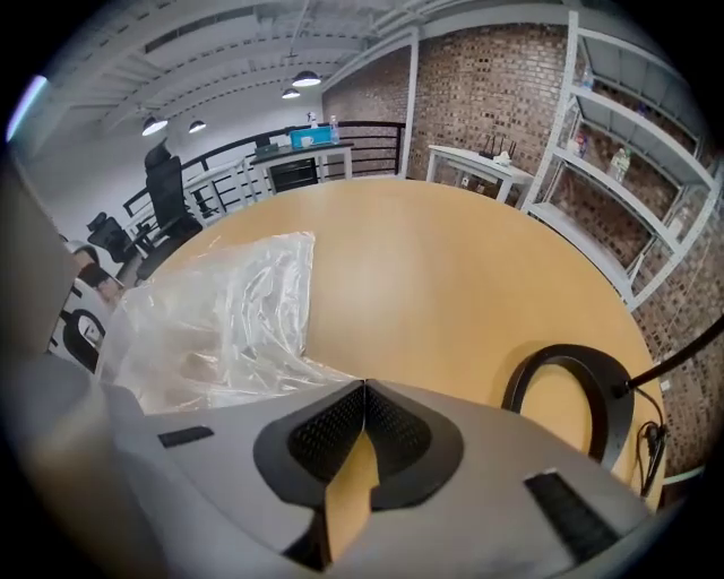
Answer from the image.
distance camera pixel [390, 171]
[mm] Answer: Pixel [390, 171] sits about 2535 millimeters away.
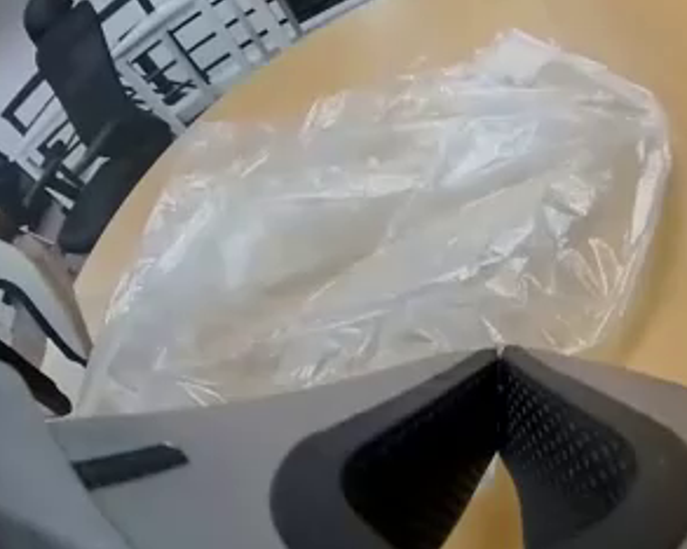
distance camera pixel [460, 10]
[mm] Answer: Pixel [460, 10] sits about 254 millimeters away.
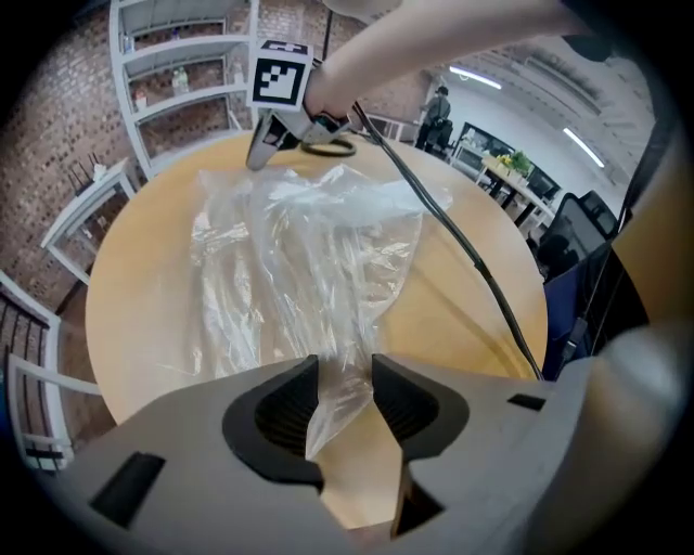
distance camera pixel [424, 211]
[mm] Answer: Pixel [424, 211] sits about 235 millimeters away.
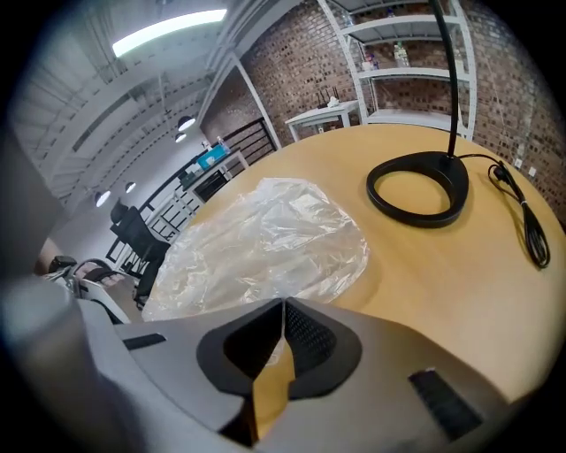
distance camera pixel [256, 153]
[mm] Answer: Pixel [256, 153] sits about 2689 millimeters away.
